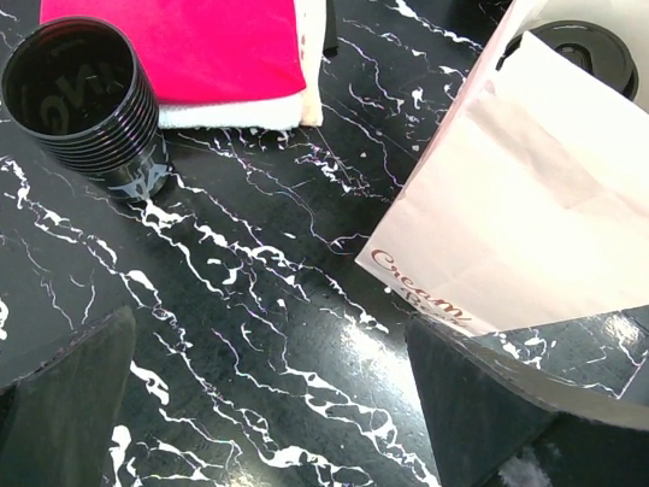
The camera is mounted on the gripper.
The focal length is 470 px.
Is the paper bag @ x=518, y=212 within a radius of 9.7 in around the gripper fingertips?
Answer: Yep
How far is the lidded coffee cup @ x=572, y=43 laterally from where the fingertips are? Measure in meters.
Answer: Estimate: 0.197 m to the right.
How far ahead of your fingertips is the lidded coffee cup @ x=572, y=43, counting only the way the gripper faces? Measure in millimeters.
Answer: It's 233 mm.
